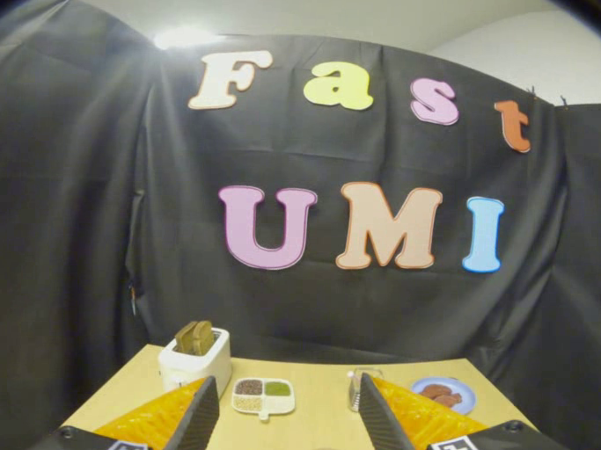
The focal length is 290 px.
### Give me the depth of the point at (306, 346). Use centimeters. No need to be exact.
92 cm

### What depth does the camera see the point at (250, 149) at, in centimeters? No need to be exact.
90 cm

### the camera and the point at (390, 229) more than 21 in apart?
yes

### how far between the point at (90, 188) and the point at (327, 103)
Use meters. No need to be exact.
0.82 m

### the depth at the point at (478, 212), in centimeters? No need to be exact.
90 cm

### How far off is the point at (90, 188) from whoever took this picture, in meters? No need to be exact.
0.72 m

